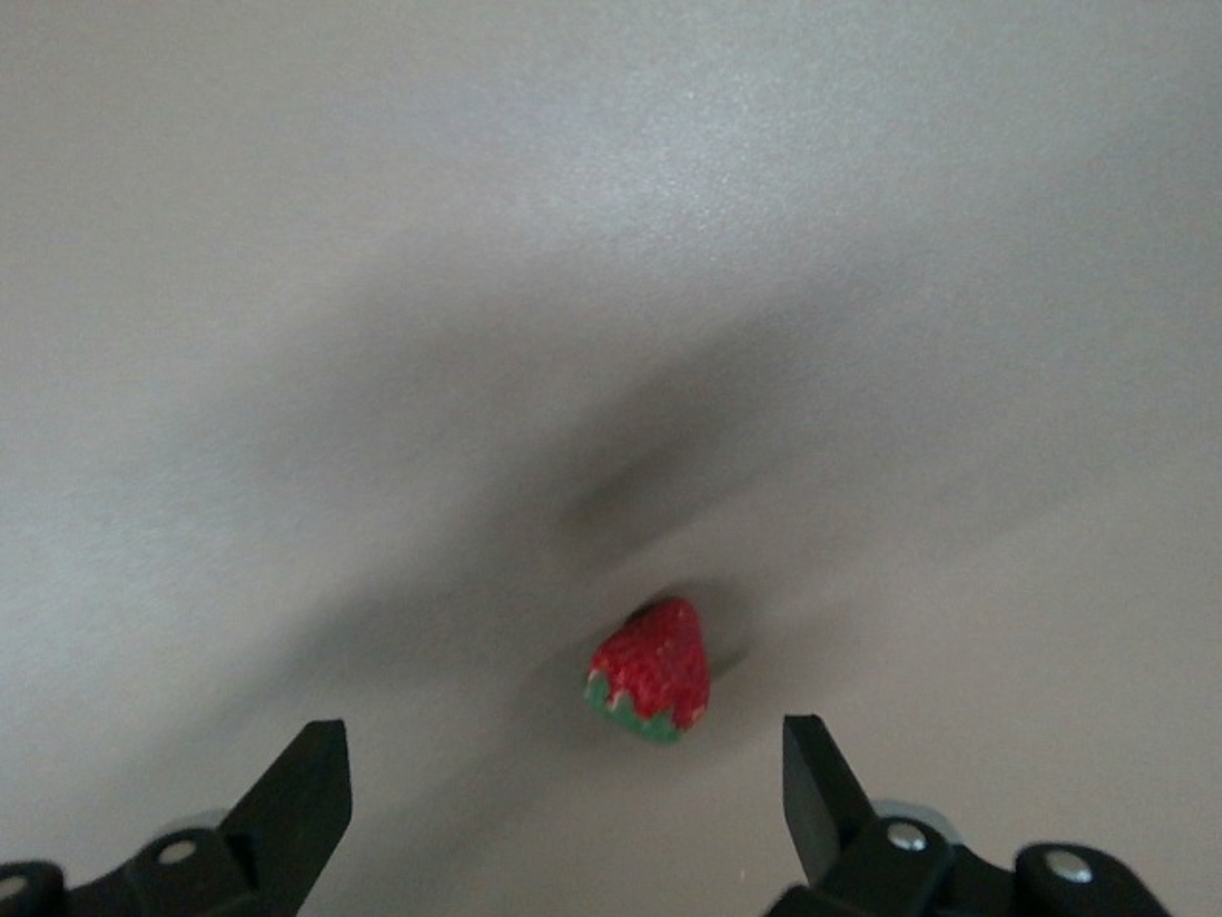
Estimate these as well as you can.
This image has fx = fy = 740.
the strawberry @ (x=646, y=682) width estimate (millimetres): 32
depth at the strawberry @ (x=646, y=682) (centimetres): 18.1
